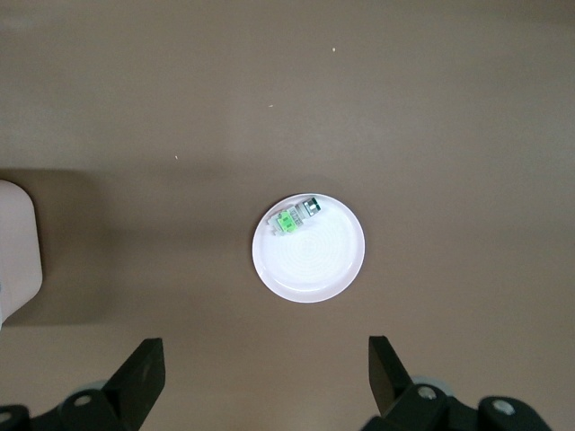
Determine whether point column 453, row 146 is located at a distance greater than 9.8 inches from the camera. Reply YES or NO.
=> YES
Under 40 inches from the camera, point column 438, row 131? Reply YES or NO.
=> YES
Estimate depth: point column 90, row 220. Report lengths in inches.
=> 21.7 inches
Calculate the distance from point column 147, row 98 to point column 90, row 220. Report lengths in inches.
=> 8.4 inches
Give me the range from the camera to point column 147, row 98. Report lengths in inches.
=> 20.6 inches
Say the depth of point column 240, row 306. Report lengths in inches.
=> 23.4 inches
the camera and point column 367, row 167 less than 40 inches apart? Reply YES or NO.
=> YES
